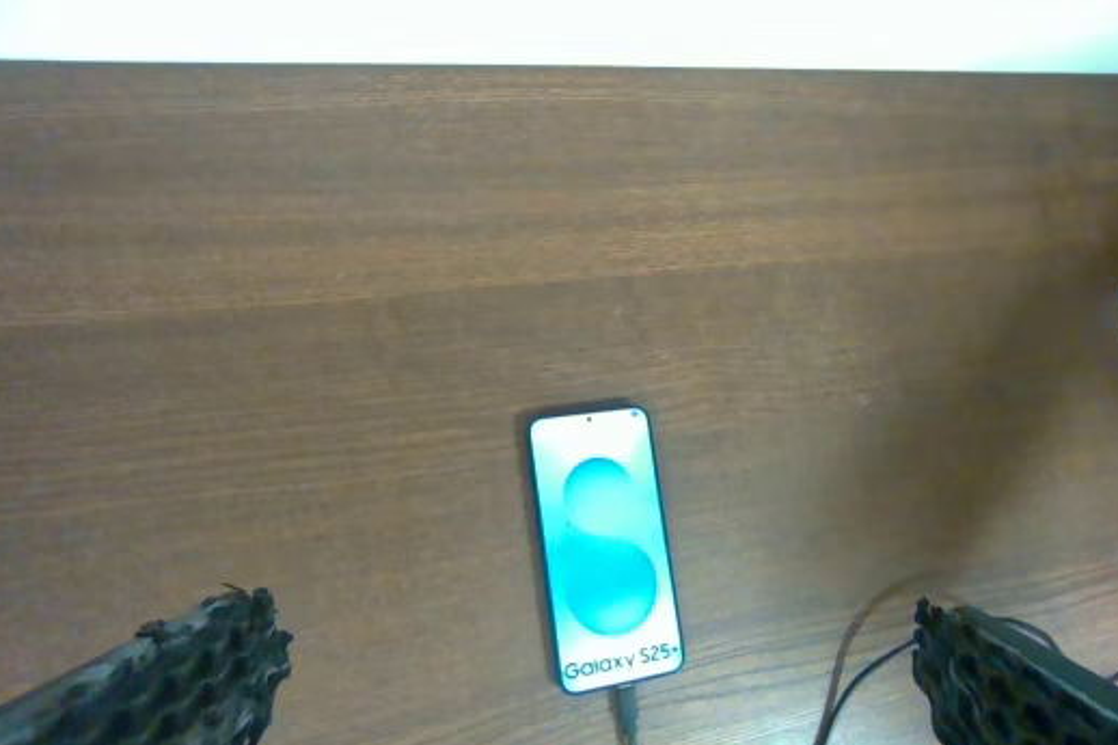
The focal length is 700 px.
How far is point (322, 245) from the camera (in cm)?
40.6
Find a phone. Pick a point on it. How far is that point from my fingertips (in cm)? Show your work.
Where the fingertips would meet: pixel (607, 638), depth ≈ 9.5 cm
Phone: pixel (605, 543), depth ≈ 41.0 cm
Forward = object depth - fingertip depth = 41.0 - 9.5 = 31.5 cm
Right of the fingertips ≈ -0.4 cm
Down from the fingertips ≈ 5.6 cm
Straight-line distance = sqrt(forward^2 + right^2 + down^2) = sqrt(31.5^2 + (-0.4)^2 + 5.6^2) = 32.0 cm
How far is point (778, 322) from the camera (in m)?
0.478
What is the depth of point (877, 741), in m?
0.445
